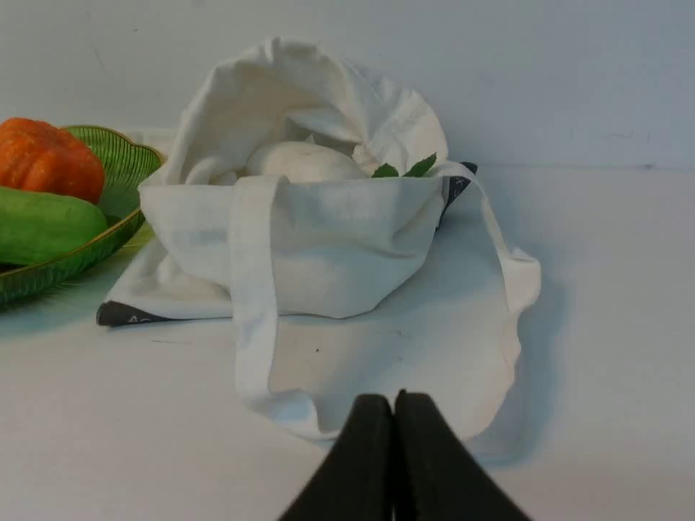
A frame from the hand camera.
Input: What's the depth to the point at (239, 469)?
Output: In this image, the depth of the point at (239, 469) is roughly 11.7 in.
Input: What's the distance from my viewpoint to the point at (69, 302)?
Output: Measured from the camera, the point at (69, 302) is 16.0 in away.
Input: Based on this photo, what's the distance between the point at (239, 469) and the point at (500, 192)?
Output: The straight-line distance between the point at (239, 469) and the point at (500, 192) is 12.3 in.
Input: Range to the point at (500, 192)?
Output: The distance from the camera to the point at (500, 192) is 20.2 in.
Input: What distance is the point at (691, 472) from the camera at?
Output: The image puts the point at (691, 472) at a depth of 3.6 in.
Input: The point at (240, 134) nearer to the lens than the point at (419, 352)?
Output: no
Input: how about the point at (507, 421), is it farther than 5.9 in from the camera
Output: yes
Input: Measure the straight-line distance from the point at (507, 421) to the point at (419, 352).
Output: The point at (507, 421) and the point at (419, 352) sit about 2.6 in from each other.
